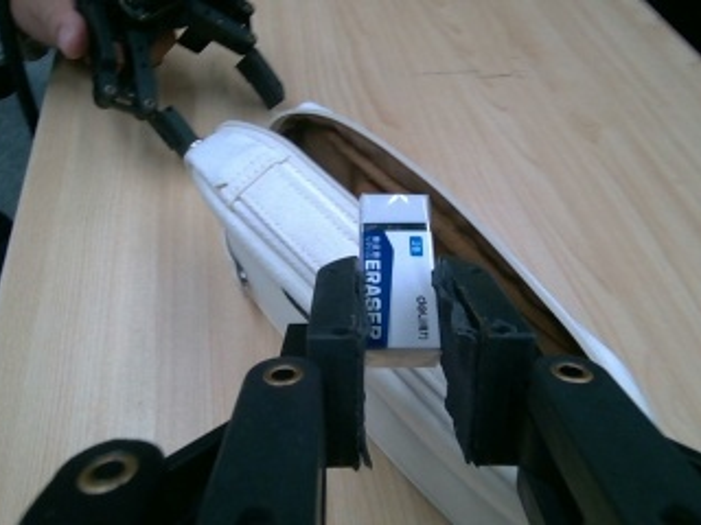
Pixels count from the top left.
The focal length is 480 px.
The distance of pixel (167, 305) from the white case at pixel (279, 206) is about 12.0 centimetres.
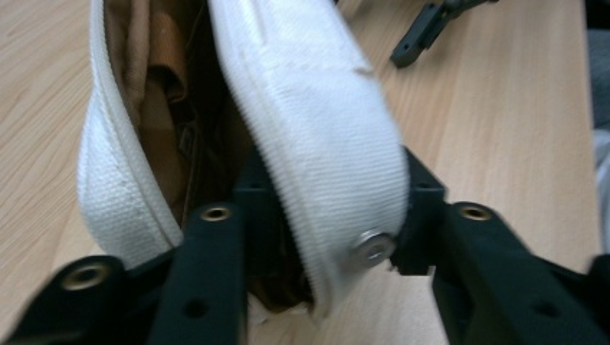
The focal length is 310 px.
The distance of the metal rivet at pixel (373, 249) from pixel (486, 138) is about 14.6 centimetres.
